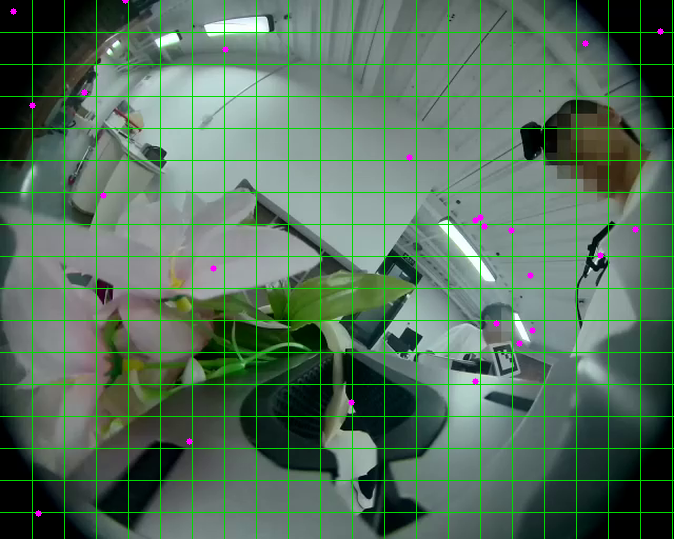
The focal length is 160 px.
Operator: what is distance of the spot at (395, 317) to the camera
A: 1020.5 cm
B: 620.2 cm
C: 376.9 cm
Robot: C
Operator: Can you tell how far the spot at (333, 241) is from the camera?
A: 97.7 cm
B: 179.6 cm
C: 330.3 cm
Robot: A
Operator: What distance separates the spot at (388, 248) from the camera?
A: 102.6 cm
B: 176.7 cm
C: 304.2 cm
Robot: A
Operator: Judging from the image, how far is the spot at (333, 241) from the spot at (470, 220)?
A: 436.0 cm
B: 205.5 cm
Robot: B
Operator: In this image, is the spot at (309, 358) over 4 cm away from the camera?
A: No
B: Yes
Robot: B
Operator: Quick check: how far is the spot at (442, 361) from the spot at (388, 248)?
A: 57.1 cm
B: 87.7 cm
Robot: B
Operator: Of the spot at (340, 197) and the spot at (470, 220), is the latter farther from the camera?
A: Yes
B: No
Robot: A
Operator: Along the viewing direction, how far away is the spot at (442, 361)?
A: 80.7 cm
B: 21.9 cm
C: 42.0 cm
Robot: B
